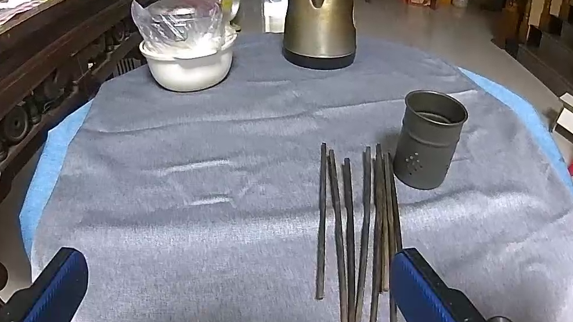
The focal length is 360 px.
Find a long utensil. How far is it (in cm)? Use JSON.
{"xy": [331, 160], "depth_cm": 45.6}
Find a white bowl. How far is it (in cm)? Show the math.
Location: (196, 73)
Edges: (149, 68), (231, 62)
Size in the image = sqrt((231 - 149)**2 + (68 - 62)**2) = 82 px
True size ~ 14.9 cm
Depth = focal length * true size / size in the image = 360 * 14.9 / 82 = 65.4 cm
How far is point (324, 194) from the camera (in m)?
0.405
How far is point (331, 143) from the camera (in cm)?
48.8
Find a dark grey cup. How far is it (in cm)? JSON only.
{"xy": [418, 160], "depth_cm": 38.1}
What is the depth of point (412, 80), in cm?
63.6
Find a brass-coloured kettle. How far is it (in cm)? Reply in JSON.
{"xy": [319, 37], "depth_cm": 65.5}
